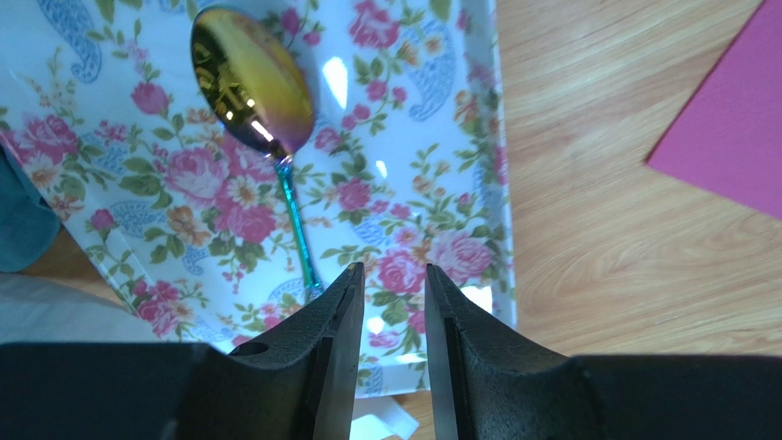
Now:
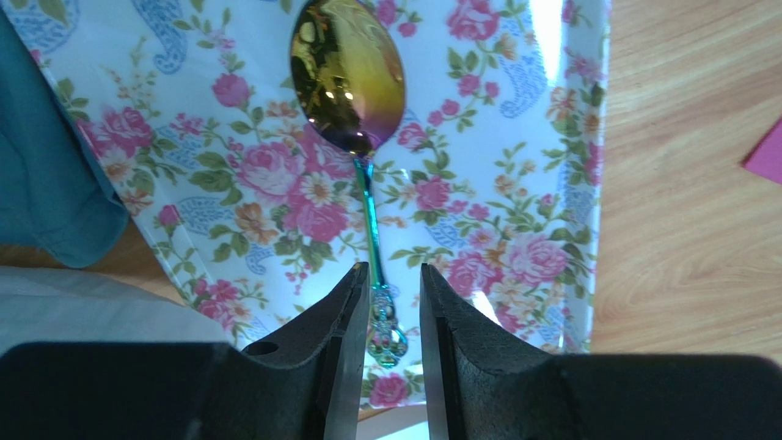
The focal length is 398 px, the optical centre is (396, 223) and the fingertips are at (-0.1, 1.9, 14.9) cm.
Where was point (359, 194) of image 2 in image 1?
[282, 197]
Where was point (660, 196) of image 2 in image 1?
[573, 193]
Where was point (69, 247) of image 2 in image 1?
[2, 251]
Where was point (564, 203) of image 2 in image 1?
[481, 201]
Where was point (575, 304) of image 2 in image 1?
[501, 298]
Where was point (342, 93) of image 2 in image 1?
[244, 101]
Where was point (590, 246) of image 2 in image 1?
[506, 242]
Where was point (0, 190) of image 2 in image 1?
out of view
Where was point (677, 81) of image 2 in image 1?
[575, 84]
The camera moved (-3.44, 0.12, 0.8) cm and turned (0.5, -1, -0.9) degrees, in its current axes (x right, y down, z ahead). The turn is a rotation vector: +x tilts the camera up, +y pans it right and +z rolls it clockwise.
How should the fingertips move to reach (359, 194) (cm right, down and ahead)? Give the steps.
Same point in image 1: (282, 197)
Lens distortion: small
Without the rotation = (282, 197) rotated by (-0.5, 1, 0.9) degrees = (290, 199)
Shift in x = 290 - 359 = -69 px
Pixels from centre = 290 - 396 = -106 px
Depth = (focal length · move right - pixels from centre · move ahead) / shift = (398 · (-3.44) - (-106) · 0.8) / (-69) = (-1369.12 - (-84.8)) / (-69) = -1284.32 / (-69) = 18.6 cm
Right of the camera = (x - centre x) · depth / focal length = (359 - 396) · 18.6 / 398 = -1.7 cm
Down from the camera = (y - centre y) · depth / focal length = (194 - 223) · 18.6 / 398 = -1.4 cm
From the fingertips = (right, down, depth) - fingertips = (-1.7, -1.4, 18.6) - (-0.1, 1.9, 14.9) = (-1.6, -3.3, 3.7) cm
Is that point where the fingertips would close? no
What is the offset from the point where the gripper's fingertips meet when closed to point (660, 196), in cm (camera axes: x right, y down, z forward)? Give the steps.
Same point in image 1: (573, 193)
Lens distortion: small
Without the rotation = (573, 193) rotated by (-0.5, 1, 0.9) degrees = (582, 199)
Shift in x = 582 - 660 = -78 px
Pixels from centre = 582 - 396 = 186 px
Depth = (focal length · move right - pixels from centre · move ahead) / shift = (398 · (-3.44) - 186 · 0.8) / (-78) = (-1369.12 - 148.8) / (-78) = -1517.92 / (-78) = 19.5 cm
Right of the camera ≈ 13.1 cm
Down from the camera ≈ -1.4 cm
From the fingertips = (right, down, depth) - fingertips = (13.1, -1.4, 19.5) - (-0.1, 1.9, 14.9) = (13.2, -3.3, 4.6) cm
Is that point where the fingertips would close? no
